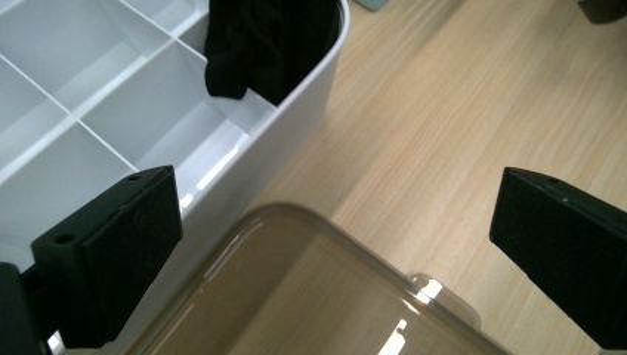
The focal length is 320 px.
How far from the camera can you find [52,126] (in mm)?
203

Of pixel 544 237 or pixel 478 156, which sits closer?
pixel 544 237

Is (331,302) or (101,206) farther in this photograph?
(331,302)

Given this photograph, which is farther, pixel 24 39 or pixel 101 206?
pixel 24 39

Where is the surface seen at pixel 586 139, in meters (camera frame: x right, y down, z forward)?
(0.189, -0.026, 0.220)

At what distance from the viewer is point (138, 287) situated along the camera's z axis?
0.071 meters

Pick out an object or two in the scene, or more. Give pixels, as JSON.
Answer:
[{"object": "clear lid", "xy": [311, 295]}]

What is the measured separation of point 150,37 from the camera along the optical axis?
0.184m

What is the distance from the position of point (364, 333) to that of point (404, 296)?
30 millimetres

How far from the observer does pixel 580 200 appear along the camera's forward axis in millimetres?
70

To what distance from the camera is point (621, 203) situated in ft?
0.669

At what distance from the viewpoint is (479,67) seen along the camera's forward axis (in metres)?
0.237

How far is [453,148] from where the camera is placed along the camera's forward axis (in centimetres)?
21.2

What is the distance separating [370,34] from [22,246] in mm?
252

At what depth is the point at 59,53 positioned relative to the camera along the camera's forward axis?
0.197 metres

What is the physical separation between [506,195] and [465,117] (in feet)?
0.502

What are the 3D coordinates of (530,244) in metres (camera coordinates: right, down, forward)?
(0.054, 0.017, 0.079)

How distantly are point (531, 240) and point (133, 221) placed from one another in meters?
0.093
